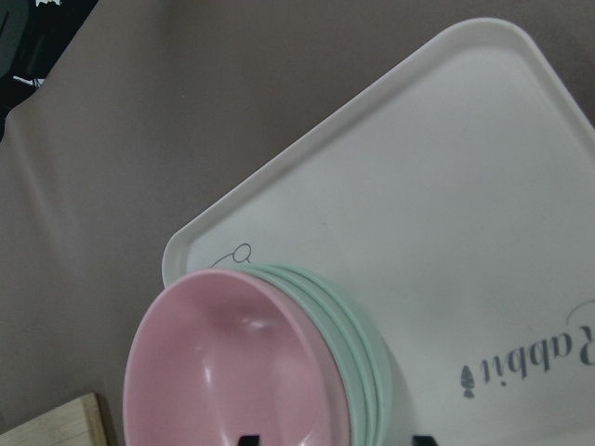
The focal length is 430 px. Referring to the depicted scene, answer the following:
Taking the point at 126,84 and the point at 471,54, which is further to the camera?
the point at 126,84

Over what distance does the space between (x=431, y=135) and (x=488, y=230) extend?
6.4cm

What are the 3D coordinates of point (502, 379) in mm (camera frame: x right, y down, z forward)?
(108, 83, 227)

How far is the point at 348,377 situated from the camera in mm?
214

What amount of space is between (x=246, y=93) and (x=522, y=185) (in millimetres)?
207

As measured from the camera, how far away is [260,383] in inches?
11.44

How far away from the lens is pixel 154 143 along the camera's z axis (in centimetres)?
39.2

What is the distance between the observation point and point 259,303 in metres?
0.269

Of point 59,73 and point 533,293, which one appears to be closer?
point 533,293

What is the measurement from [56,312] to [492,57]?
49.0 centimetres

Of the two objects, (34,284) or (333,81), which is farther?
(34,284)

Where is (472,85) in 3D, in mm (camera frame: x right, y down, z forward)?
(97, -76, 239)

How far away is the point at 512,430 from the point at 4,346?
1.944 ft

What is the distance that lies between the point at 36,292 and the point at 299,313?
16.52 inches

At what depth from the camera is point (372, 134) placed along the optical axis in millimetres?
272

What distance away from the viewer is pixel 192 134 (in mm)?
364

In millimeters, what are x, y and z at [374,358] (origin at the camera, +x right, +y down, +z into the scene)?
(43, 77, 243)

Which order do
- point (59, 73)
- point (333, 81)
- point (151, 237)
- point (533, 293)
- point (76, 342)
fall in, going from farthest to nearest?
point (59, 73) > point (76, 342) > point (151, 237) > point (333, 81) > point (533, 293)

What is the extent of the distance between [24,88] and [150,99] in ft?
0.795

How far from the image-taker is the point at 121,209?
417 millimetres

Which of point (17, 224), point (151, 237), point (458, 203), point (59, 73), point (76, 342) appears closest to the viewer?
point (458, 203)

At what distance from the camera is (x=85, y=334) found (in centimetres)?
44.9

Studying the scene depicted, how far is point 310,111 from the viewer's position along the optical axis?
0.985 ft
